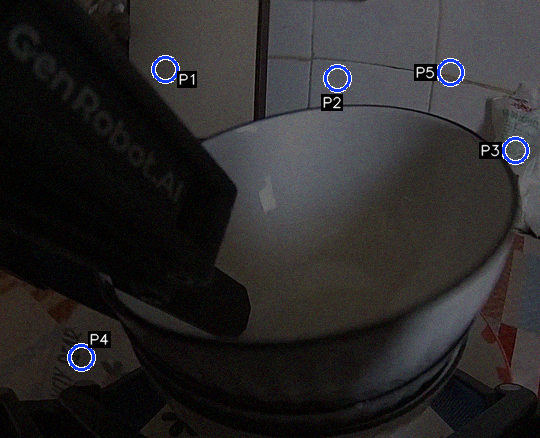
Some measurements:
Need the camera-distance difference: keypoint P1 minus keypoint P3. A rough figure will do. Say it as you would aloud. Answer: Twenty-two centimetres
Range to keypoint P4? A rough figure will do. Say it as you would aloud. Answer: Sixteen centimetres
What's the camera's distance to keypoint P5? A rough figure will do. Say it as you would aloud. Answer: Thirty-seven centimetres
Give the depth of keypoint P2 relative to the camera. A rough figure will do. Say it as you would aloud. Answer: Forty-five centimetres
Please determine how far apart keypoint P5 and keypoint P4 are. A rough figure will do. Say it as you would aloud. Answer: Forty-one centimetres
